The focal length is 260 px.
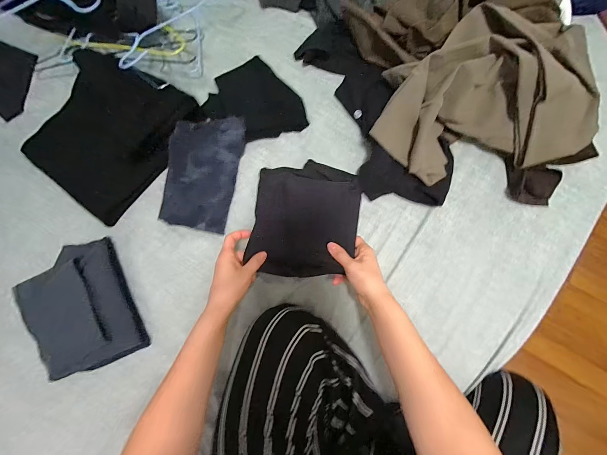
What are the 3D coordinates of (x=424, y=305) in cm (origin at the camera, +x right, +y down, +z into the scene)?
(22.1, 14.1, 48.1)

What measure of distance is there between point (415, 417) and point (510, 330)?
27.2cm

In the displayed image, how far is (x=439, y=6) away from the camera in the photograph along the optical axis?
435 mm

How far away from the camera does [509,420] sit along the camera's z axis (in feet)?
1.300

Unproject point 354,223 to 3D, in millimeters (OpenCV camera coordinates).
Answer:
(90, -8, 471)

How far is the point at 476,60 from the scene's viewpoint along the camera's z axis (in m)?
0.397

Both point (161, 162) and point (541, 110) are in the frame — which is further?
point (161, 162)

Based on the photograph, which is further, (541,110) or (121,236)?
(121,236)

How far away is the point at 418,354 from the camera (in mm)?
338

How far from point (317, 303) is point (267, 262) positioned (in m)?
0.130

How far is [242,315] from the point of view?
19.86 inches

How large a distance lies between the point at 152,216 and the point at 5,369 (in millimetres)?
425

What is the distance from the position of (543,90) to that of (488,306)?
0.348 meters

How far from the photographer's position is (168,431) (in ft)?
0.992

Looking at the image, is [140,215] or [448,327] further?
[140,215]

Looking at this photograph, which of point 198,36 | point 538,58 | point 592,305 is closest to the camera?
point 538,58

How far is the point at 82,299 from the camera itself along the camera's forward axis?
460mm

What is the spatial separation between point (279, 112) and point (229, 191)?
0.636 feet

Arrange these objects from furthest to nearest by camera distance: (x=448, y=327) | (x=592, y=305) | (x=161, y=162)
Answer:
(x=592, y=305) → (x=161, y=162) → (x=448, y=327)

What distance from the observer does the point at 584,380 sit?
2.991 feet

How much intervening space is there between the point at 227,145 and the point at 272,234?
0.633ft

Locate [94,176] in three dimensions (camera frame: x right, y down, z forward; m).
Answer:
(-0.422, -0.104, 0.533)

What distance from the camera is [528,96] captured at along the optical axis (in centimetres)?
40.5
